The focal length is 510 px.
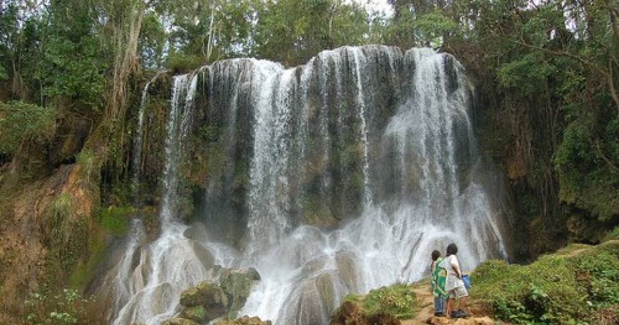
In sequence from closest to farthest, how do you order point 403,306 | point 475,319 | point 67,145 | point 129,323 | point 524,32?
point 475,319 < point 403,306 < point 129,323 < point 524,32 < point 67,145

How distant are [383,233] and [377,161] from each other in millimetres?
2798

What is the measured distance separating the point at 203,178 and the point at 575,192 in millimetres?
11305

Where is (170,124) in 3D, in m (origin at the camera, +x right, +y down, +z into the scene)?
(-4.80, -1.33, 17.72)

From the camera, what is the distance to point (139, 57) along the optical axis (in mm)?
22000

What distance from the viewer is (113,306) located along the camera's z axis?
504 inches

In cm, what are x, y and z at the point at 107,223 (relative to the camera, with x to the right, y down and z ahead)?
(-606, 183, 1535)

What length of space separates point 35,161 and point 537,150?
15806 mm

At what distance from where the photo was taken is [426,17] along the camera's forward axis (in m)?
20.0

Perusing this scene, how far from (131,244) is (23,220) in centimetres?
303

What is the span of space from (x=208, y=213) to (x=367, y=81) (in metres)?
7.02

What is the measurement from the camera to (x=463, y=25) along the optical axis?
20188mm

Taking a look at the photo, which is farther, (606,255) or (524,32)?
(524,32)

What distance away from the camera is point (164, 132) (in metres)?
17.6

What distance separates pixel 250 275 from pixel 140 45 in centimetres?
1378

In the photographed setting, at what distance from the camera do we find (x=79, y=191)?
15.0 m

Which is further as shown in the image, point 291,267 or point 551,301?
point 291,267

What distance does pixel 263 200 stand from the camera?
1686 cm

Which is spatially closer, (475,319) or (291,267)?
(475,319)

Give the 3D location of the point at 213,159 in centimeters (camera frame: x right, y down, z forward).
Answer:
(-329, -12, 1762)

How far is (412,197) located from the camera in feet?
53.3

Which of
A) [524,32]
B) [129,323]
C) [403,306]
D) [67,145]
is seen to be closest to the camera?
[403,306]

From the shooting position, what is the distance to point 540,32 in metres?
13.9
